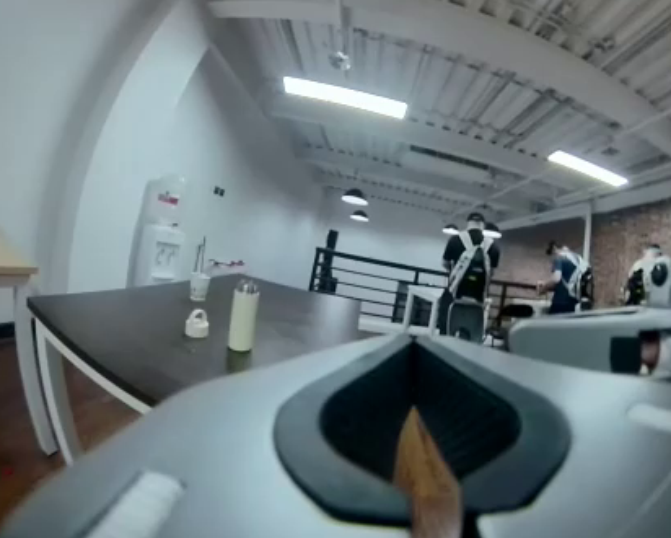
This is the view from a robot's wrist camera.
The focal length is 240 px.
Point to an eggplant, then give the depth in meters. This photo doesn't show any eggplant.
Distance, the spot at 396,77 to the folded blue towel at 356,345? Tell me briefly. I'd need a view that shows the folded blue towel, and this one doesn't.
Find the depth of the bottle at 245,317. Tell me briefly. The camera is 0.62 m from the bottle at 245,317.
